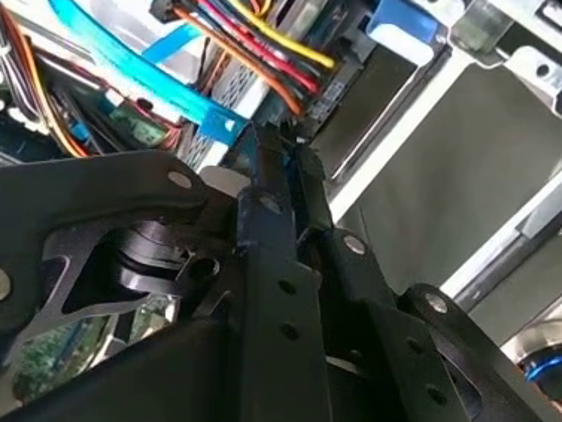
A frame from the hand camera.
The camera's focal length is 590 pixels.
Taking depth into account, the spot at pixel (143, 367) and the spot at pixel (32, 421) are 1.6 centimetres apart.
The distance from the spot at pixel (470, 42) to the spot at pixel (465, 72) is 12.0 centimetres.
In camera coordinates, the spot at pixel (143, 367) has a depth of 7.3 centimetres.
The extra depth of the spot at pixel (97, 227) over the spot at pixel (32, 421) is 3.2 centimetres.
